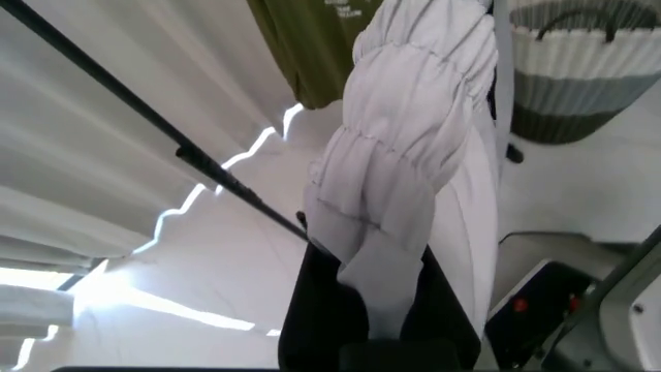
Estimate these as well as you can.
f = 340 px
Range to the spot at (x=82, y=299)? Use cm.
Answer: Approximately 157.6 centimeters
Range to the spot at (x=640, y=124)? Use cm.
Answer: Approximately 105.4 centimeters
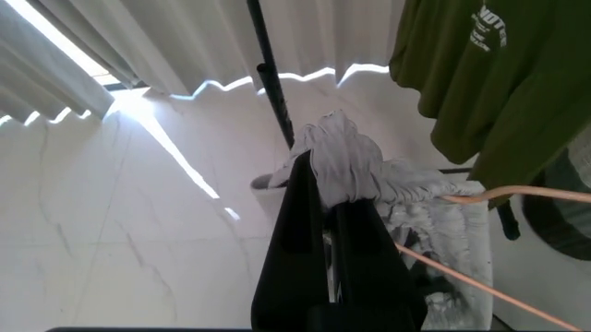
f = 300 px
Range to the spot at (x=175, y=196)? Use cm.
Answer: Approximately 135.6 centimeters
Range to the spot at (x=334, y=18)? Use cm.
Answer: Approximately 122.8 centimeters
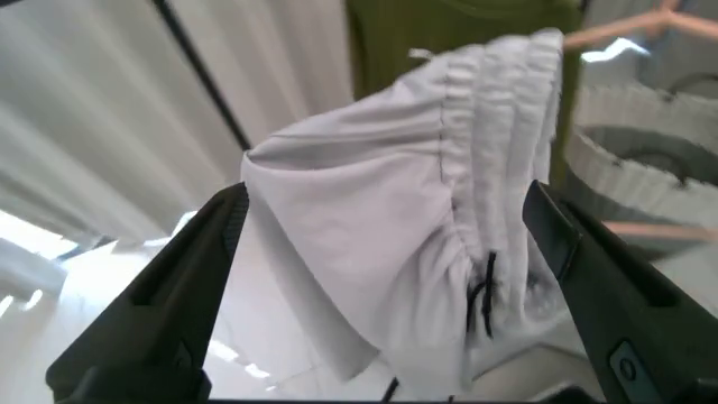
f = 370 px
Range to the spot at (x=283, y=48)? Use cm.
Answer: Approximately 120.8 centimeters
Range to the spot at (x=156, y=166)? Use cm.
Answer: Approximately 139.5 centimeters
